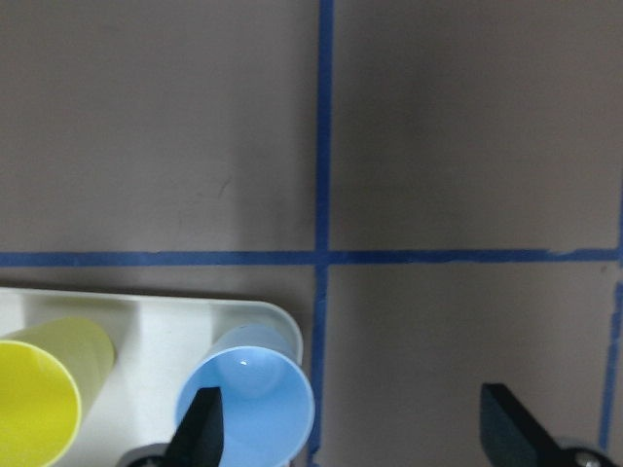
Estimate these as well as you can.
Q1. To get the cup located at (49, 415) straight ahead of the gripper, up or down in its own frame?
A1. Move the gripper down.

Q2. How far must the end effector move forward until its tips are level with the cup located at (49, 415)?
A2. 108 millimeters.

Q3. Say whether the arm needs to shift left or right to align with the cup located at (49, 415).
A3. From what I can see, left.

